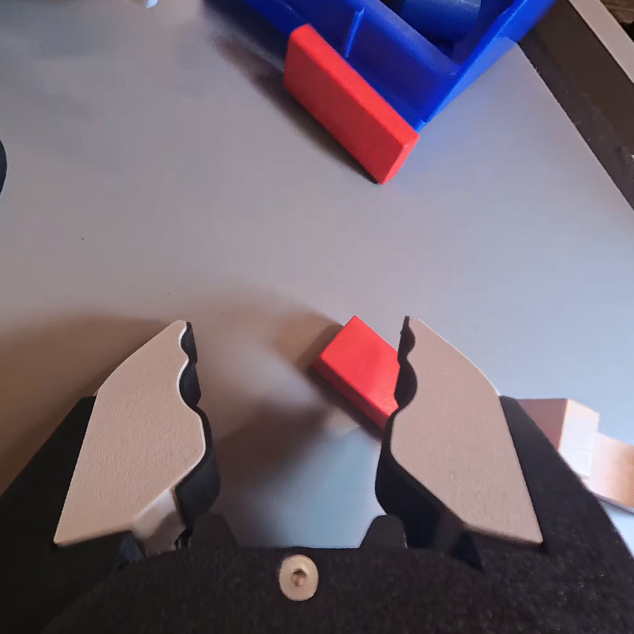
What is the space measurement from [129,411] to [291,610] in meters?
0.058

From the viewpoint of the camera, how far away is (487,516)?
2.37 inches

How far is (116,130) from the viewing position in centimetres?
17.5

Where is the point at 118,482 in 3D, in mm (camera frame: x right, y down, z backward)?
(-40, 33, -62)

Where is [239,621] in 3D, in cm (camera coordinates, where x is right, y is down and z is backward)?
(-1.0, 4.1, -4.2)

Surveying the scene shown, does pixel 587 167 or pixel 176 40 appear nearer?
pixel 176 40

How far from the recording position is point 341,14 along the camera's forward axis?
200mm

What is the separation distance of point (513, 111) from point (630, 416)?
0.797 ft

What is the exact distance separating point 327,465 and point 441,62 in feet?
0.689

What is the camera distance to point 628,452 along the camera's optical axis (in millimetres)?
177

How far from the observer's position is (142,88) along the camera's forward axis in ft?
0.627

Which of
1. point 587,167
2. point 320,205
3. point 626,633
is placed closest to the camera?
point 626,633

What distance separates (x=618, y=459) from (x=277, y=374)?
0.591 ft

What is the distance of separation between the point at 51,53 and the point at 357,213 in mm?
183

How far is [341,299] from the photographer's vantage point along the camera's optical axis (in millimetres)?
176

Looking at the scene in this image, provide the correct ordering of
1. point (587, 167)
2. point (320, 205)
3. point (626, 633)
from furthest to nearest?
1. point (587, 167)
2. point (320, 205)
3. point (626, 633)

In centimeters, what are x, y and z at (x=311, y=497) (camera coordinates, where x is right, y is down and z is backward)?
(-0.3, 7.5, -13.4)

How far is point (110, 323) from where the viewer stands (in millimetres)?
137

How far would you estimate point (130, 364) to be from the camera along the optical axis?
0.096 metres

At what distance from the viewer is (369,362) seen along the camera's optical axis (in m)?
0.149

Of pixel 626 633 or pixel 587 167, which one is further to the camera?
pixel 587 167

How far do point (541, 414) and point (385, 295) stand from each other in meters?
0.090
